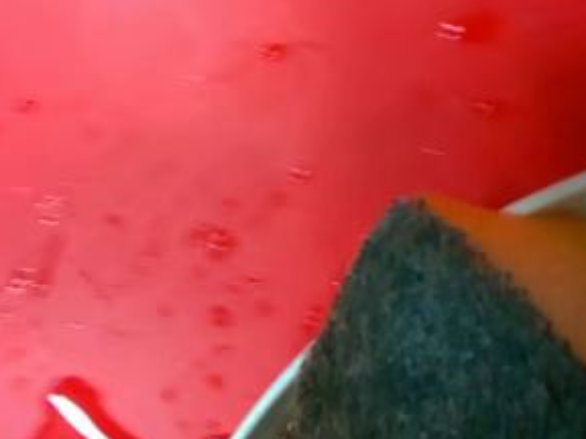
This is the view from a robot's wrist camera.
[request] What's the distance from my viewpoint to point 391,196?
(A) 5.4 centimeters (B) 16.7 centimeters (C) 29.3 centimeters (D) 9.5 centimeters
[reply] (D) 9.5 centimeters
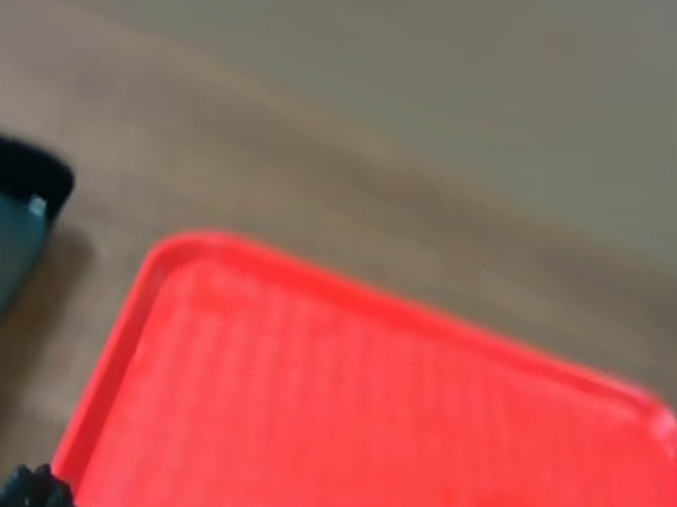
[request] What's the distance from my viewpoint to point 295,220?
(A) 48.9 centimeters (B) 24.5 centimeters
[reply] (A) 48.9 centimeters
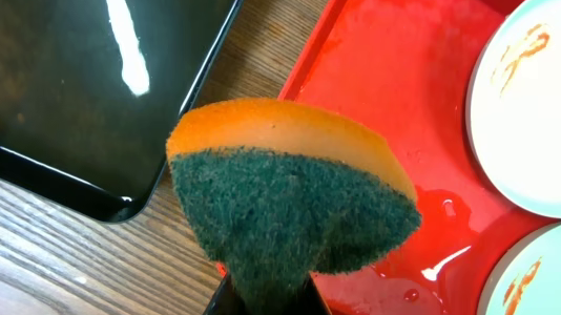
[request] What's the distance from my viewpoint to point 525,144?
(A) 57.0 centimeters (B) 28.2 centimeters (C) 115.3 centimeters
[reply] (B) 28.2 centimeters
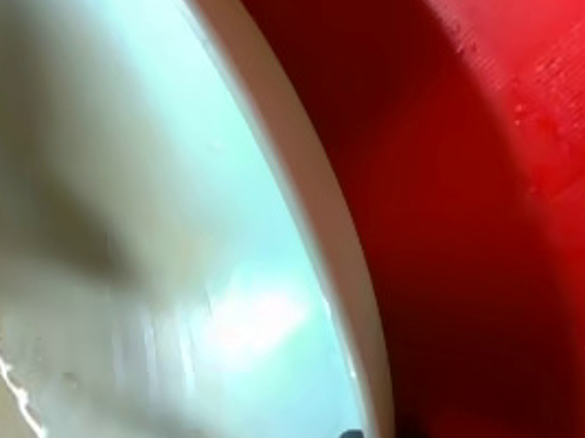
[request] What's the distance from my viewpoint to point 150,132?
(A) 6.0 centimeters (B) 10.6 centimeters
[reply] (B) 10.6 centimeters
